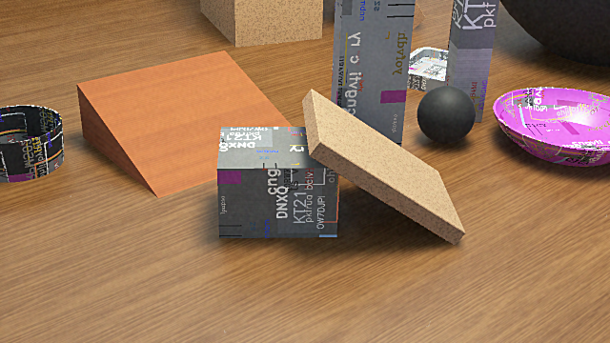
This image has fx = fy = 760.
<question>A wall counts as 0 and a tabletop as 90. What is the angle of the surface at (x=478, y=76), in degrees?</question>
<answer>0</answer>
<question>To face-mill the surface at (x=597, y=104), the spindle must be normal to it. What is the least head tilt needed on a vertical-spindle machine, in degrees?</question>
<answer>56</answer>
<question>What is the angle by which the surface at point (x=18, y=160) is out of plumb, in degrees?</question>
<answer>3</answer>
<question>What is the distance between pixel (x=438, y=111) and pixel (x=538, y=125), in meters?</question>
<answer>0.10</answer>
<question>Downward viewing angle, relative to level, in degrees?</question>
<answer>28</answer>
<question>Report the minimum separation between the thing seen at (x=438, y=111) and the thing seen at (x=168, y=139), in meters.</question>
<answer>0.08</answer>
